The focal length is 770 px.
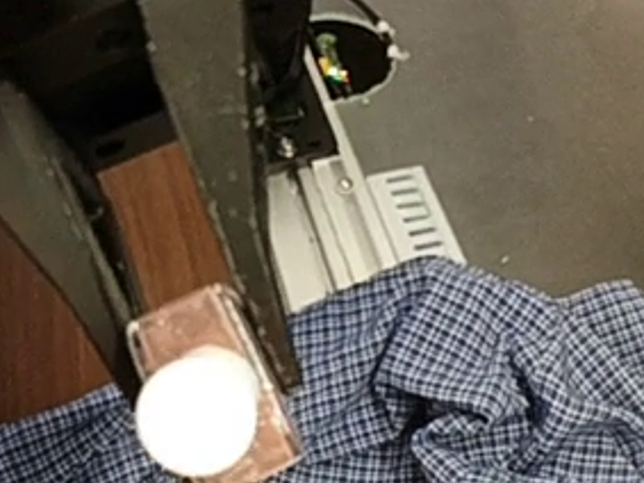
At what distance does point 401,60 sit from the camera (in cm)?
57.2

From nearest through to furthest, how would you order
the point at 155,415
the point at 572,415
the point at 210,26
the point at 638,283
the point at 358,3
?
the point at 155,415
the point at 210,26
the point at 572,415
the point at 638,283
the point at 358,3

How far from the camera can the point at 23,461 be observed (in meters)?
0.333

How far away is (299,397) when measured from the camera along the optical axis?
0.374 m

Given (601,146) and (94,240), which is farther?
(601,146)

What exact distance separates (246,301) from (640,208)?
0.417m

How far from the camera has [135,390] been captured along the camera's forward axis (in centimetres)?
13.6

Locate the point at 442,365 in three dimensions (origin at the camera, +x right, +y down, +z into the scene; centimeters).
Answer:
(5.7, 5.9, 35.7)

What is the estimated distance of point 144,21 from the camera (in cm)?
13.5

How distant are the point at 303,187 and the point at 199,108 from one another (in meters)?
0.362

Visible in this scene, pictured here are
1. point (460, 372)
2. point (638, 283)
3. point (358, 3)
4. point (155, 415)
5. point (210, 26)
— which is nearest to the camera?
point (155, 415)

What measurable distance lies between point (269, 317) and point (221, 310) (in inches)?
0.43

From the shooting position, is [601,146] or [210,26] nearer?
[210,26]

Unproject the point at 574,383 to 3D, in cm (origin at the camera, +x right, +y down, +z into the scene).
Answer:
(12.2, 6.9, 35.4)

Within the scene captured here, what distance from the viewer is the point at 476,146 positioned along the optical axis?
520mm

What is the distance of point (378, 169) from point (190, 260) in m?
0.139

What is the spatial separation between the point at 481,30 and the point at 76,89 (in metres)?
0.494

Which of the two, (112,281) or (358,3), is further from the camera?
(358,3)

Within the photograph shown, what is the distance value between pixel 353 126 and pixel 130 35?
0.392 m

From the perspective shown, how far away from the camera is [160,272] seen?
46.3 cm

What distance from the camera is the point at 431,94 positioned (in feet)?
1.804

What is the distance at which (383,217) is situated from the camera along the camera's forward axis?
0.484 m

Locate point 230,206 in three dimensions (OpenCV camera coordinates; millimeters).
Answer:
(-17, -6, 139)
